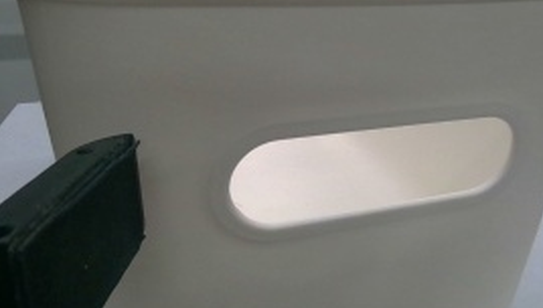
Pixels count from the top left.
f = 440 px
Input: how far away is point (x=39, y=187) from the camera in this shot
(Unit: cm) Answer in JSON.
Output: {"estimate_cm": 6.7}
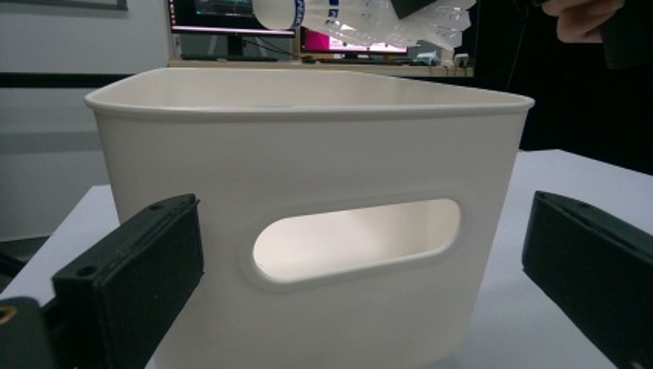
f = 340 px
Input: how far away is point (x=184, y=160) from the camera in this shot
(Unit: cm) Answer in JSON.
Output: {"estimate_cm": 9.7}
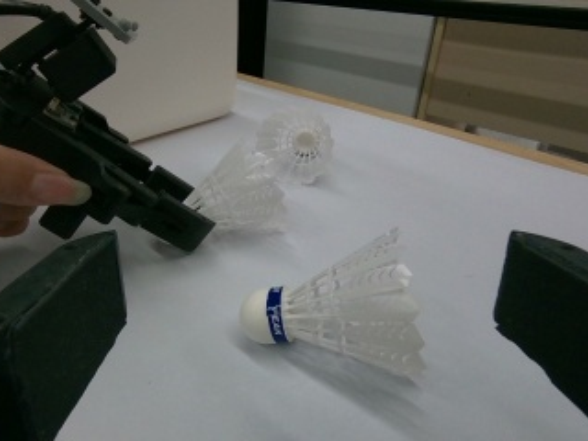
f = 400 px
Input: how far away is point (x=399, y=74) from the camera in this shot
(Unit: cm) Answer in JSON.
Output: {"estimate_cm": 146.8}
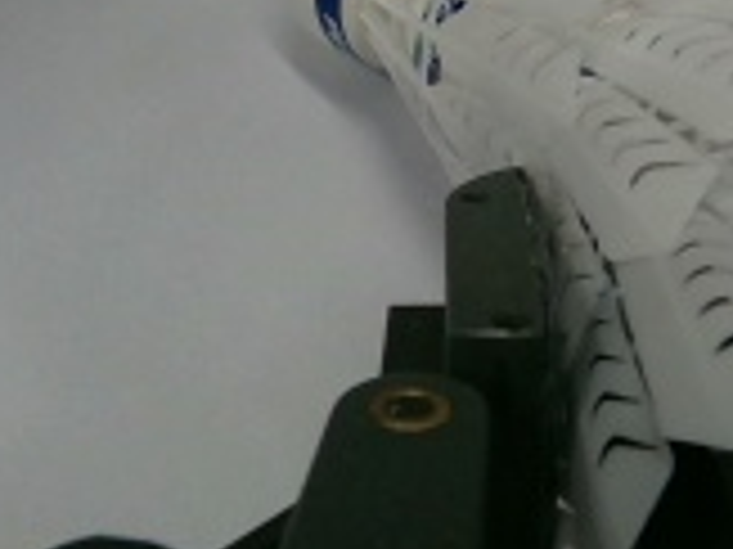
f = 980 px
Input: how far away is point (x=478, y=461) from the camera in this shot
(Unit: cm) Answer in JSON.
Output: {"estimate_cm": 6.5}
